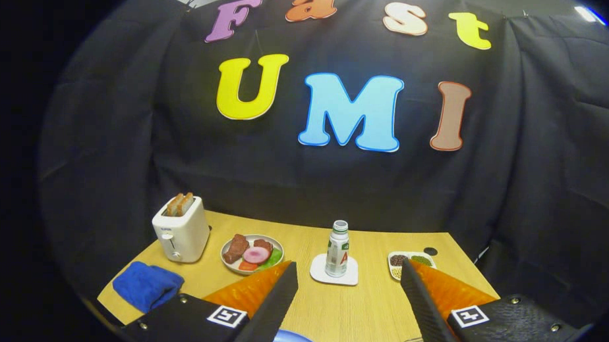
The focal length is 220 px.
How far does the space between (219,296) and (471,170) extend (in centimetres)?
82.8

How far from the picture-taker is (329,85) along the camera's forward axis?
658 millimetres

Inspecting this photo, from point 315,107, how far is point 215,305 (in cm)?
69.0

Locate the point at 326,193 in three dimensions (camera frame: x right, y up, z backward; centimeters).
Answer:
(7.6, -9.2, -75.4)

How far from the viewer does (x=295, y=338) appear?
0.294 meters

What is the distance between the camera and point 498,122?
0.522 meters

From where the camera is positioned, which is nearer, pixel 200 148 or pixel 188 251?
pixel 188 251

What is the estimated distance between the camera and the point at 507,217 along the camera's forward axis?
52.7 centimetres

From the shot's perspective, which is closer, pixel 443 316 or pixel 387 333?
pixel 443 316

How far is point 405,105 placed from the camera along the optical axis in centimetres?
61.6

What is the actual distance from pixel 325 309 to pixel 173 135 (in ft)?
3.159

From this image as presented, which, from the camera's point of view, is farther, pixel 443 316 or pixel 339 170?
pixel 339 170

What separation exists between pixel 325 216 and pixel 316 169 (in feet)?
0.680

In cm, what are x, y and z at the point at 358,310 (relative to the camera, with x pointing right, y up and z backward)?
(10.3, -36.6, -38.3)

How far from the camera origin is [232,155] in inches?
31.48

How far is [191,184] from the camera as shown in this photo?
2.914 feet

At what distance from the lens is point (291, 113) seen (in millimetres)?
710
